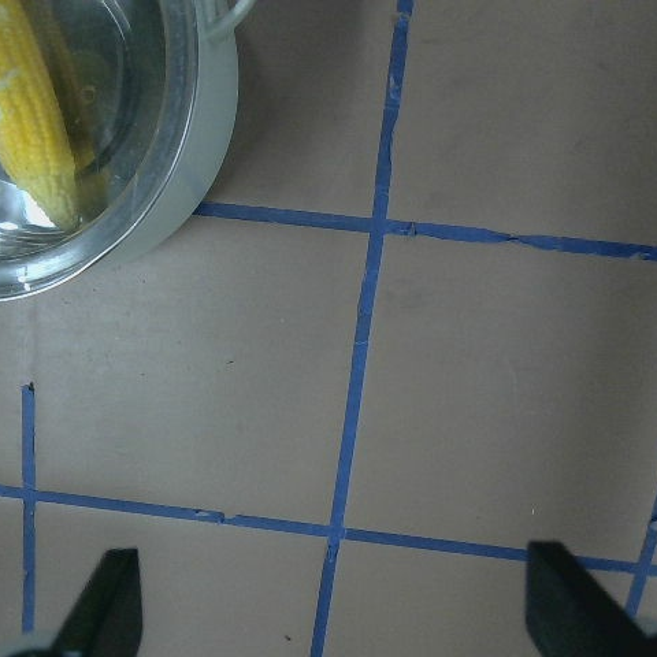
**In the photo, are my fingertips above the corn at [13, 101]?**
no

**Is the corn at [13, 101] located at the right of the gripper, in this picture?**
no

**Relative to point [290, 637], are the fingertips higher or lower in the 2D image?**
higher

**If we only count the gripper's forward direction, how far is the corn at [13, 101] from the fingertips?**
roughly 20.5 cm

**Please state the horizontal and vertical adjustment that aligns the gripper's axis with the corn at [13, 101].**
left by 15.9 cm and up by 16.0 cm

